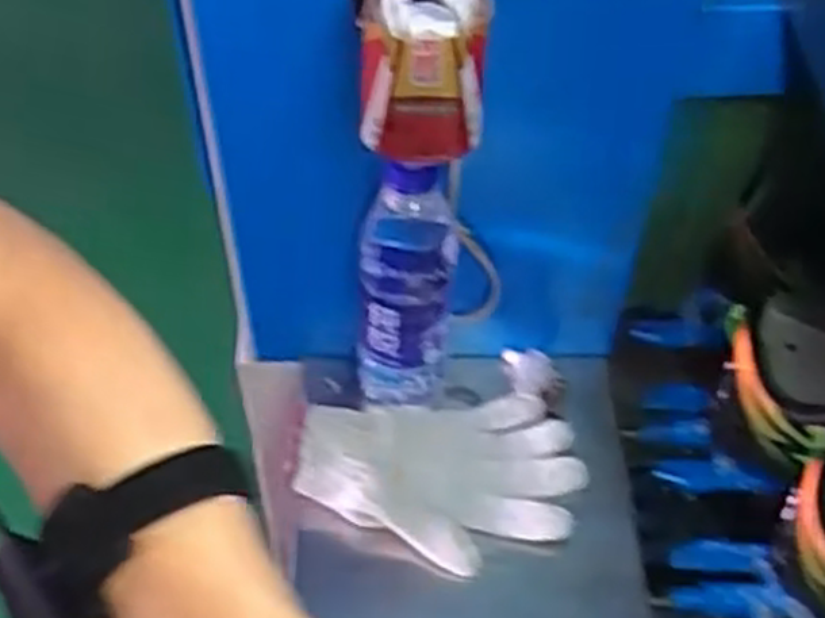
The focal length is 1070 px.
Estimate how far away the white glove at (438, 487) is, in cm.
73.9
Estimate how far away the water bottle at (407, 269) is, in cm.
72.7
